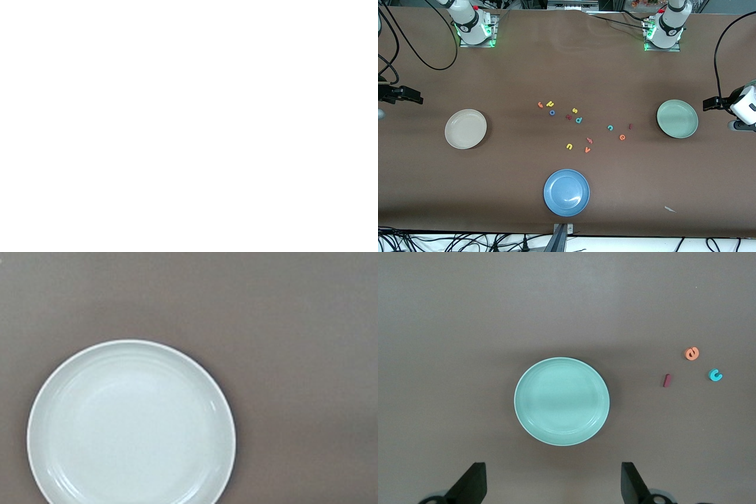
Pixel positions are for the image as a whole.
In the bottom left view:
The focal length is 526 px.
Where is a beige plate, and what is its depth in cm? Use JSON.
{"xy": [129, 441], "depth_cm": 51.8}
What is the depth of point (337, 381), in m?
0.494
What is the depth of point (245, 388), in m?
0.501
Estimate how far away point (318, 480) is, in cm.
51.9
